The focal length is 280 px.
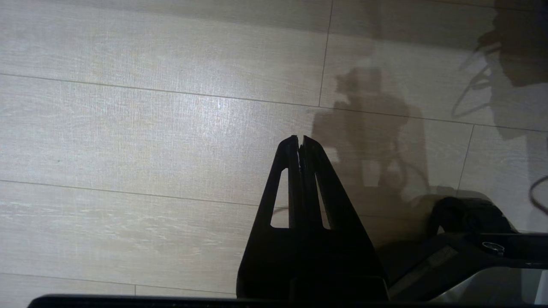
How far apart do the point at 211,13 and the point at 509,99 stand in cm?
54.2

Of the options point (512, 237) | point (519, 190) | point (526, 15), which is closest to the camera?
point (512, 237)

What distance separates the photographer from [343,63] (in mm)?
479

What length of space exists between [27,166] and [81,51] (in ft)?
0.792

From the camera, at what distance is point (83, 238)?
0.544 meters

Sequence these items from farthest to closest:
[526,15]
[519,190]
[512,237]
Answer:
[519,190], [526,15], [512,237]

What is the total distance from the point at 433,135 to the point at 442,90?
0.080 meters

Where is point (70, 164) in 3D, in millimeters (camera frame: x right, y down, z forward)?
(-381, 13, 513)

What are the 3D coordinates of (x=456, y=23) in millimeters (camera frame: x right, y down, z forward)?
(305, -225, 467)

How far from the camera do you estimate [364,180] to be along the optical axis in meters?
0.522

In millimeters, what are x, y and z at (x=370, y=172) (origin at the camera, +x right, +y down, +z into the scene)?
(178, 29, 519)

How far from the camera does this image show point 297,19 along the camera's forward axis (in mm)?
465

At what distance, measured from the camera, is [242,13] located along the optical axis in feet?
1.514

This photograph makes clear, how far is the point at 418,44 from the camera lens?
0.473 m

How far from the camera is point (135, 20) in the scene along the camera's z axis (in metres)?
0.462

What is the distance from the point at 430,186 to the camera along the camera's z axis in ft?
1.722

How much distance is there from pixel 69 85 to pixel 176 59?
0.647ft

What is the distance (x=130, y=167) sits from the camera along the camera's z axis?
0.514 m

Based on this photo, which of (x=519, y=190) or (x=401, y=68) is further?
(x=519, y=190)

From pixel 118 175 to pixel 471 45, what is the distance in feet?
2.195

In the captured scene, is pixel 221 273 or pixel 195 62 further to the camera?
pixel 221 273

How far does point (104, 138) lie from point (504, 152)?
28.94 inches

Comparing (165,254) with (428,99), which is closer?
(428,99)
